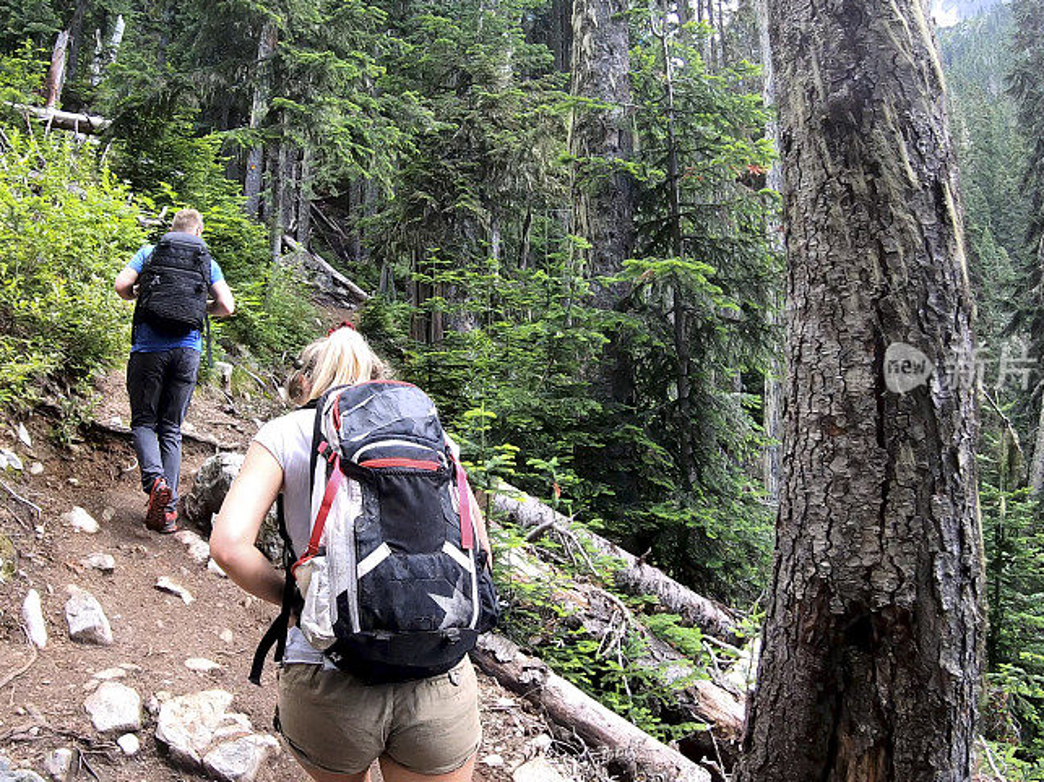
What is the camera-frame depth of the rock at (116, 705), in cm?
346.1
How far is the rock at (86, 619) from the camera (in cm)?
405.1
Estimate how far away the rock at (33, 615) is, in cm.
389.0
